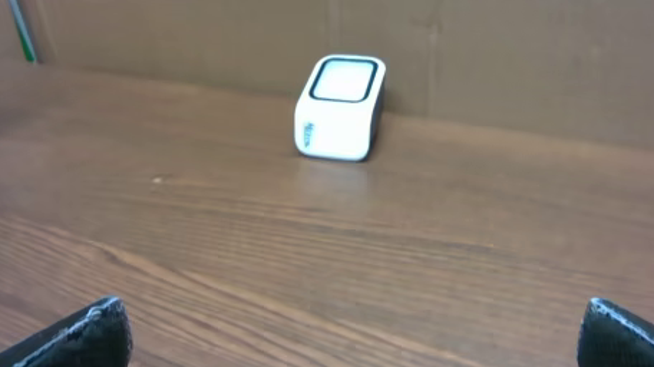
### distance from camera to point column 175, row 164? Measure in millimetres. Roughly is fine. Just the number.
549

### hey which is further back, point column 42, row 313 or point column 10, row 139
point column 10, row 139

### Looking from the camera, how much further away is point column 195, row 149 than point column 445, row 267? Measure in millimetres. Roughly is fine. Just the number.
202

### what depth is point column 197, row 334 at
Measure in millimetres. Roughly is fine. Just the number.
334

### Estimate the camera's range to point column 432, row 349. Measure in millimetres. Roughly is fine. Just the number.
313

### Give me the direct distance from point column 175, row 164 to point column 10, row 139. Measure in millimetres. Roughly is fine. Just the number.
256

